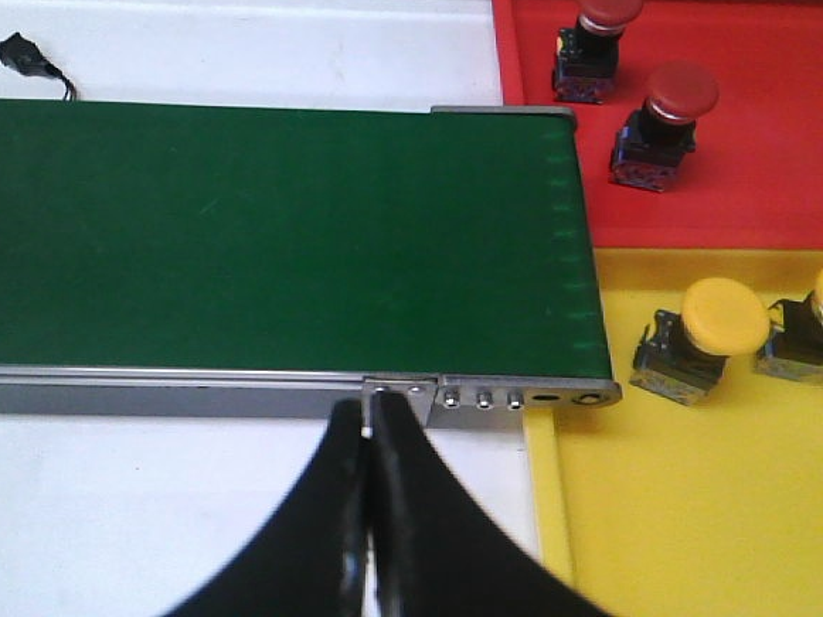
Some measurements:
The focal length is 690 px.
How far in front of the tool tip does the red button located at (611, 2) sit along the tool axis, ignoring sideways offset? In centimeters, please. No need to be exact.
~33 cm
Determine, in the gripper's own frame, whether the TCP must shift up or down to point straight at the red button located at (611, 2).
Up
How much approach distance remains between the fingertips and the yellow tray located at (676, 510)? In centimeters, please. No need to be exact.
~17 cm
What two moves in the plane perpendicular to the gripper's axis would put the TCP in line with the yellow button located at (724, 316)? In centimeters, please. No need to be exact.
15 cm to the right, 6 cm down
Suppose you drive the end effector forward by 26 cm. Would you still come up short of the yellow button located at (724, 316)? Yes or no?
No
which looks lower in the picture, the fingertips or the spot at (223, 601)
The spot at (223, 601)
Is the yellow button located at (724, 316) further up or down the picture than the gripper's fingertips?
Up
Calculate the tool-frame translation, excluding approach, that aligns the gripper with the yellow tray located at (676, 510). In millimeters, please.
147 mm to the right, 159 mm down
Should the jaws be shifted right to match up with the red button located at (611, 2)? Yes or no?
Yes
